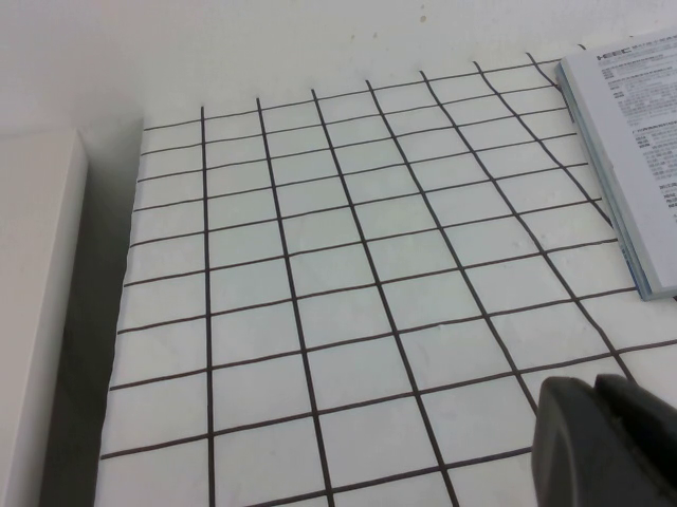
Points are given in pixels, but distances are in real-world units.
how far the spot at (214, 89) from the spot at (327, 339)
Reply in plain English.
The direct distance between the spot at (214, 89) and the spot at (327, 339) works out to 32.8 centimetres.
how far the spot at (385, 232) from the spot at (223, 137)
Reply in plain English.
The direct distance between the spot at (385, 232) and the spot at (223, 137) works out to 19.8 centimetres.
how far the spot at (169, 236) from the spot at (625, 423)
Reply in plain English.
The direct distance between the spot at (169, 236) and the spot at (625, 423) works out to 38.6 centimetres.
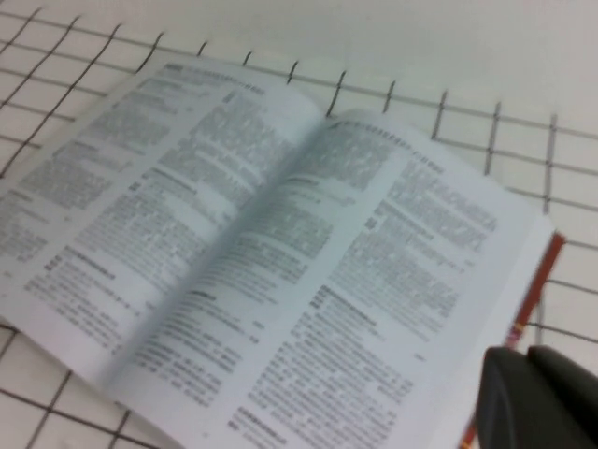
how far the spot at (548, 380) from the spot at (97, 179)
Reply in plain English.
The direct distance between the spot at (548, 380) and the spot at (97, 179) works out to 42.5 centimetres.
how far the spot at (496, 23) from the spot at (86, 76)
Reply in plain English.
The direct distance between the spot at (496, 23) and the spot at (86, 76) works out to 36.6 centimetres.
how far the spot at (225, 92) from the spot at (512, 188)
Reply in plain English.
The direct distance between the spot at (225, 92) and the spot at (512, 188) works out to 26.6 centimetres.
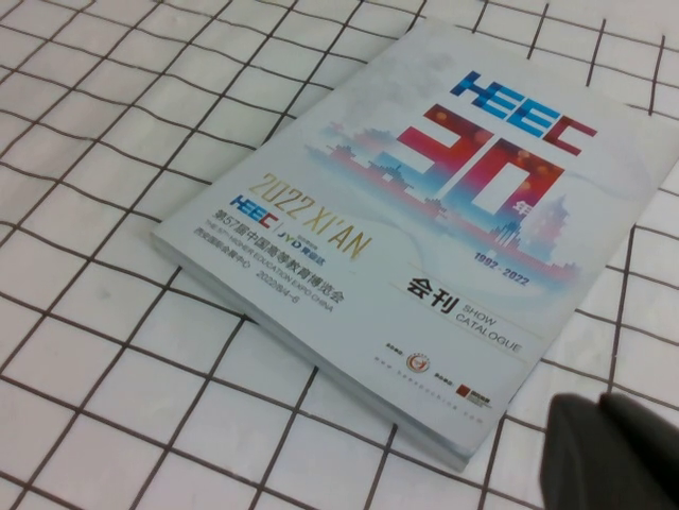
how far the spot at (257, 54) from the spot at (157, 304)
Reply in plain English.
The direct distance between the spot at (257, 54) and the spot at (157, 304) works out to 22.5 centimetres.
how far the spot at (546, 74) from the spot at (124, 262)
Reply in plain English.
The direct distance between the spot at (546, 74) and the spot at (124, 262) works out to 33.0 centimetres.
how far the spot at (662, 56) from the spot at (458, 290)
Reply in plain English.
The direct distance between the spot at (662, 56) and the spot at (458, 290) works out to 30.4 centimetres.
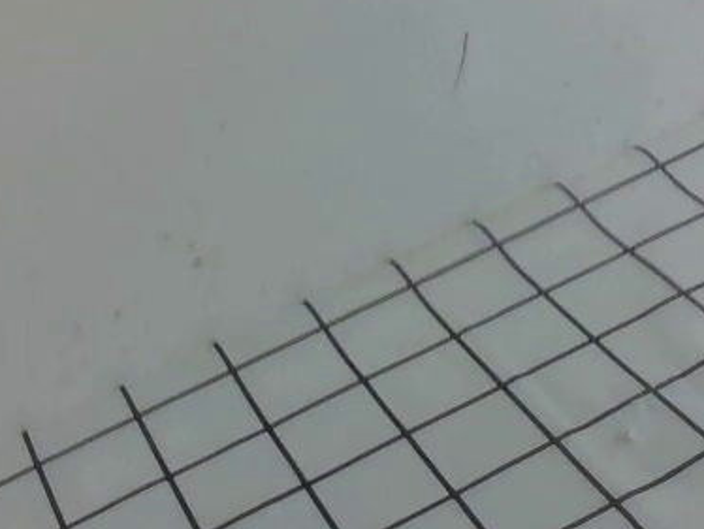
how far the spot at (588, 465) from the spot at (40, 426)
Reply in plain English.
The direct distance between the spot at (588, 465) and the spot at (40, 426) works out to 27.1 centimetres.
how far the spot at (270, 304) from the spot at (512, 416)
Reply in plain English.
The direct distance between the spot at (270, 304) and the spot at (512, 416) works out to 15.0 centimetres.
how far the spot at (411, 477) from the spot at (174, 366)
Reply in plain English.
The direct distance between the spot at (411, 477) and the spot at (174, 366) works out to 15.4 centimetres.
